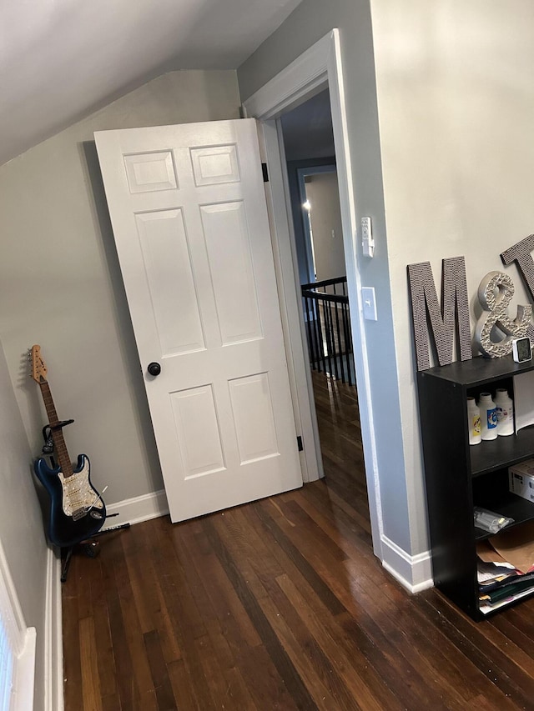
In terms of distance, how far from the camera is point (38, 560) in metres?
2.21

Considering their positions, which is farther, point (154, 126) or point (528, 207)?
point (154, 126)

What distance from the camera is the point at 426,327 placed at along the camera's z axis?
1.89 metres

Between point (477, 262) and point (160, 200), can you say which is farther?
point (160, 200)

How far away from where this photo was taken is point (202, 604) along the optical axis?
2.17 m

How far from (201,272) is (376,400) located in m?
1.12

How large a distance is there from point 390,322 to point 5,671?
1575 millimetres

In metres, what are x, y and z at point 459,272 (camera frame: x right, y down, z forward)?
(0.70, -0.31, 1.91)

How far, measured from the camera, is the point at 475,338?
1.98 metres

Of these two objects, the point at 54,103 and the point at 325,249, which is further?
the point at 325,249

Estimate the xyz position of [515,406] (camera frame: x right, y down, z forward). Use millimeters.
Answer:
(989, 203, 2084)

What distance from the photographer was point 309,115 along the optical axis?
14.7ft

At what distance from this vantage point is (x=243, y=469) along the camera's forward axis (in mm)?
2879

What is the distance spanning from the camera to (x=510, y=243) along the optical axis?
2016 millimetres

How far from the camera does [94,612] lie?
2215mm

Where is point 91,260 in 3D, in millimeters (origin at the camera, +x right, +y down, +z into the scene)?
(-881, -477, 2623)

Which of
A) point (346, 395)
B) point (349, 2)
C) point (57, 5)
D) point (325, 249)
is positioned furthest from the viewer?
point (325, 249)

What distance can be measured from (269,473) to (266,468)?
34 millimetres

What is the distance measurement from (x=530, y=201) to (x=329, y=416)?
2.35 m

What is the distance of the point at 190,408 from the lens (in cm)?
274

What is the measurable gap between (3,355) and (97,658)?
140 centimetres

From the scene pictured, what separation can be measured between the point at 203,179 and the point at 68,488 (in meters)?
1.63

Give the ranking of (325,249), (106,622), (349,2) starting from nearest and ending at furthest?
(349,2) → (106,622) → (325,249)
